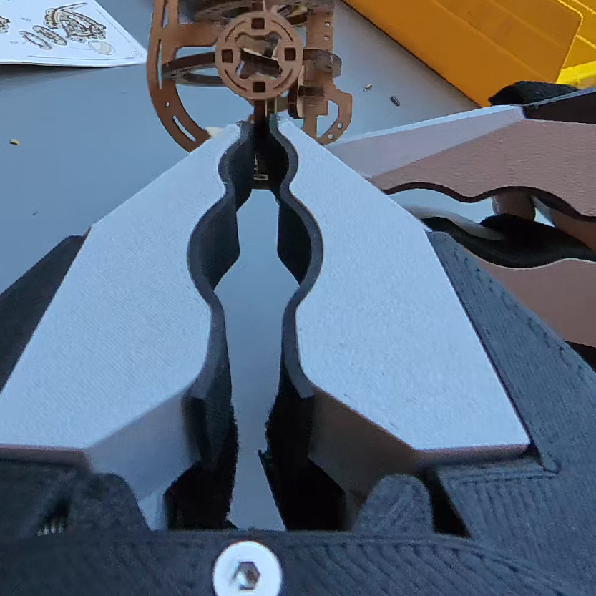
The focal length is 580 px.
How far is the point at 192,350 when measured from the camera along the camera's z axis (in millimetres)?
78

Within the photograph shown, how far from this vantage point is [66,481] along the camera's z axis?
0.066m

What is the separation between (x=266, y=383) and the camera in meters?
0.219

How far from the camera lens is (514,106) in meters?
0.147

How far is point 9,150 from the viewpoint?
23.0cm

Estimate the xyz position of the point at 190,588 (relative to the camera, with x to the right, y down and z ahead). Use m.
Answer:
(-0.010, 0.024, 0.056)

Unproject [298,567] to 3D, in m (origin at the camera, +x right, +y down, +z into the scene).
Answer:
(0.000, 0.023, 0.057)

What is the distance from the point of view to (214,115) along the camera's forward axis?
310 millimetres

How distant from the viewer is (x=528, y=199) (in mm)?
194

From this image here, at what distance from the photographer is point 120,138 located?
0.264m

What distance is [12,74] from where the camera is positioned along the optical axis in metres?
0.259

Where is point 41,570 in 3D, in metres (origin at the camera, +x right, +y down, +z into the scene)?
(-0.023, 0.023, 0.056)
